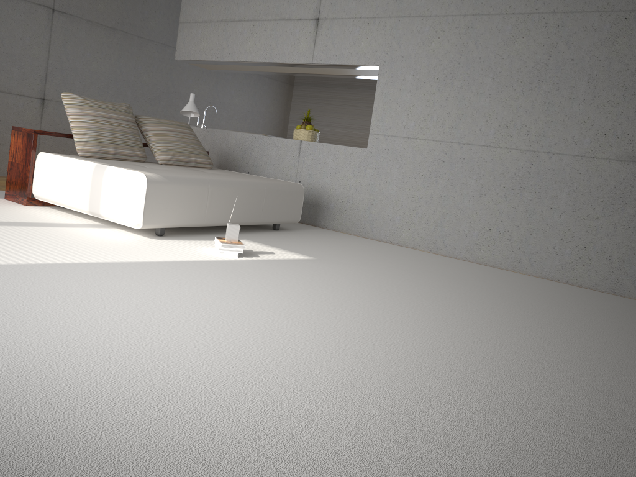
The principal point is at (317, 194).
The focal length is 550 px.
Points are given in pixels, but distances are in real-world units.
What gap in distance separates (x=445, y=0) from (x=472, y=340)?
4100 millimetres

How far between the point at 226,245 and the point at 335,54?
3.32 m

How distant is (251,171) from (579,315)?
4.52 metres

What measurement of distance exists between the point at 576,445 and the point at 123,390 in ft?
4.96

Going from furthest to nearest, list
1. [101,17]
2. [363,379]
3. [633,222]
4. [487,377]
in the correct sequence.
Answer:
1. [101,17]
2. [633,222]
3. [487,377]
4. [363,379]

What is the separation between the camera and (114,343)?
7.04ft

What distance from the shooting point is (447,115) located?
18.9ft

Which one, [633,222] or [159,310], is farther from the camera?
[633,222]

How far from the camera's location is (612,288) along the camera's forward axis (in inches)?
192

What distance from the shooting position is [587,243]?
16.4 feet

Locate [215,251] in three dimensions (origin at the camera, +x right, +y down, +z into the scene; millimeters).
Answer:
(-769, 431, 4130)

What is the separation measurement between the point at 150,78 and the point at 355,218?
4.59 m

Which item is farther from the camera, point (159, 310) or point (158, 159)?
point (158, 159)

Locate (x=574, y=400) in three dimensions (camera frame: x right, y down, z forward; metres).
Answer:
(1.04, 0.84, 2.24)

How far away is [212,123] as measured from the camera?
1019cm

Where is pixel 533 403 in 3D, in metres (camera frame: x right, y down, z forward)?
(0.84, 0.82, 2.15)

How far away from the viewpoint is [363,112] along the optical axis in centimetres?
1102

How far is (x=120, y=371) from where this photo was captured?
1.91m

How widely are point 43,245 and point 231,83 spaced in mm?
7226

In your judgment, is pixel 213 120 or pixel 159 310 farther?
pixel 213 120

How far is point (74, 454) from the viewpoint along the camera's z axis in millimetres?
1393

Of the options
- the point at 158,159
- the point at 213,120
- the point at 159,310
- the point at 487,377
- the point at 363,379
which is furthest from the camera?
the point at 213,120

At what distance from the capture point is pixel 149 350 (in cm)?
213
